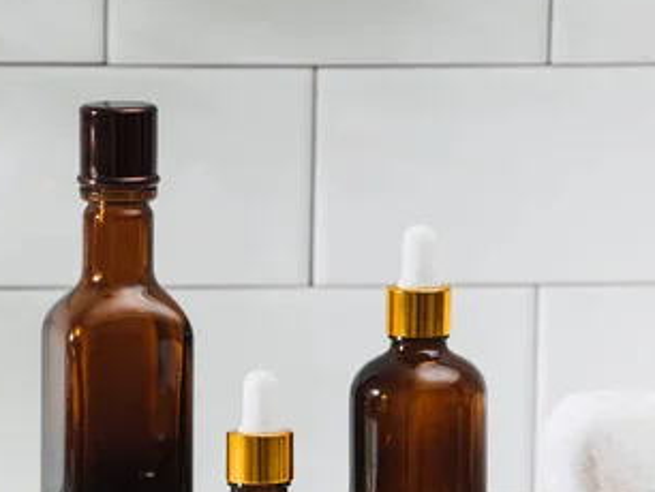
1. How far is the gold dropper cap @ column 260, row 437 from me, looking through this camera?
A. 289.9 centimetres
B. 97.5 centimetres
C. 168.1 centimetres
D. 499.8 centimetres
B
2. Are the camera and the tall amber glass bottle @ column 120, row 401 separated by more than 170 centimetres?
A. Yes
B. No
B
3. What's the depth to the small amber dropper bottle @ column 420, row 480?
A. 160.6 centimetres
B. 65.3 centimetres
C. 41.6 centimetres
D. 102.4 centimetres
D
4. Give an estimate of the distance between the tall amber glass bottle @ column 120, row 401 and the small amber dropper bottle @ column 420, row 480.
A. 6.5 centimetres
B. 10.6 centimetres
B
